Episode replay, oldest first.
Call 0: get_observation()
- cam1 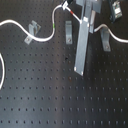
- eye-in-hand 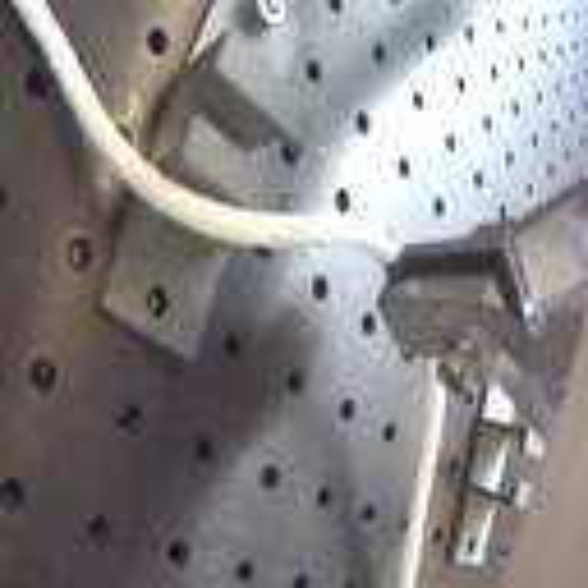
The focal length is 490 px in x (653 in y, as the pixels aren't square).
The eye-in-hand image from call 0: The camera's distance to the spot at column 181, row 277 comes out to five inches.
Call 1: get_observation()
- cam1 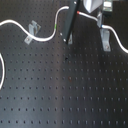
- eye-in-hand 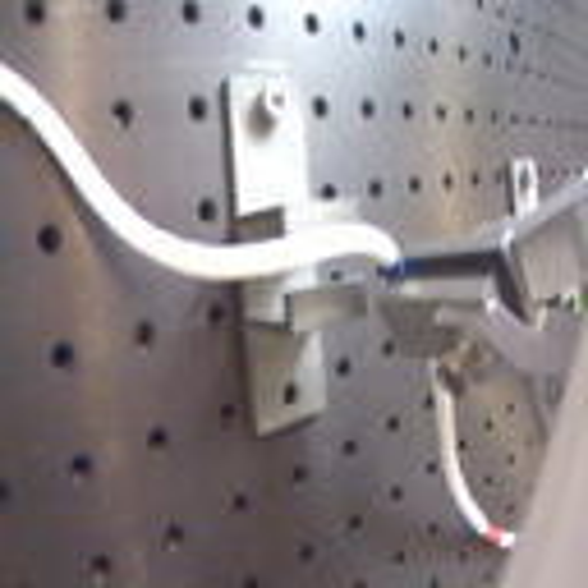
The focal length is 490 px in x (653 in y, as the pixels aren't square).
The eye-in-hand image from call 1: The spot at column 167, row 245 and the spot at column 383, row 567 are six inches apart.
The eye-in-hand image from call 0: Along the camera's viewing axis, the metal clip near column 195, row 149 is four inches out.
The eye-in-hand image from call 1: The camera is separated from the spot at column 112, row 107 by five inches.
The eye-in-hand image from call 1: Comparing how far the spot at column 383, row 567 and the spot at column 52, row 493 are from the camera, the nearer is the spot at column 52, row 493.
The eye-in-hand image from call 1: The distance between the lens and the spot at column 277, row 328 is six inches.
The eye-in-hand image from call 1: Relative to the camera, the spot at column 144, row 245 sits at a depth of five inches.
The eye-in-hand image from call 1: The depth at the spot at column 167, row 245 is five inches.
